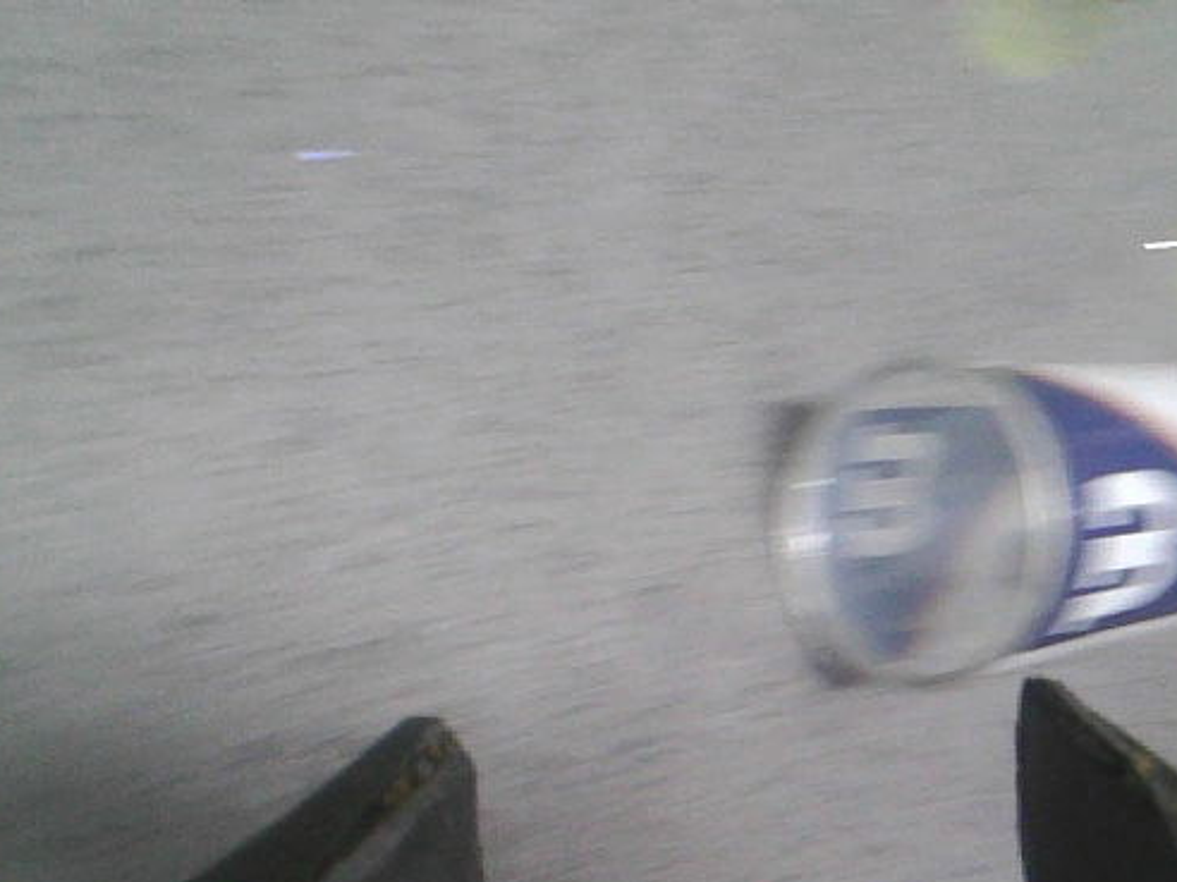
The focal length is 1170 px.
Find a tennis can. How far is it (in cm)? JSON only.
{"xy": [1039, 548], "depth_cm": 24.5}
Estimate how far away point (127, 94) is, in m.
0.238
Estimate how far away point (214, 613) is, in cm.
21.0
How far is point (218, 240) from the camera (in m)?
0.237
